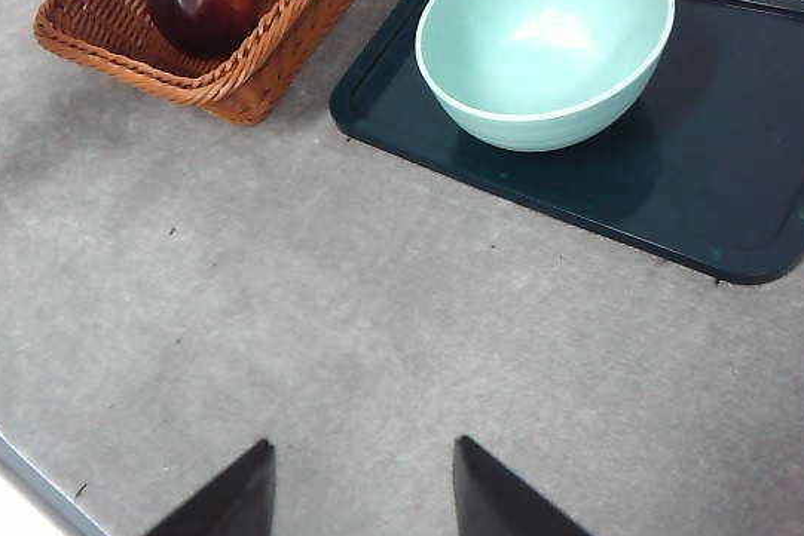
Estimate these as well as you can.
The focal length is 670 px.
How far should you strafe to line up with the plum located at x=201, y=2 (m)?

From here, 0.098m to the left.

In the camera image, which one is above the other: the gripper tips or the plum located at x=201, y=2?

In the camera image, the plum located at x=201, y=2 is above the gripper tips.

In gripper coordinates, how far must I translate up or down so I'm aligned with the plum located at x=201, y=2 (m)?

You'd move 0.093m up.

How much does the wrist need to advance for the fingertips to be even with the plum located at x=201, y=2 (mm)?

345mm or so.

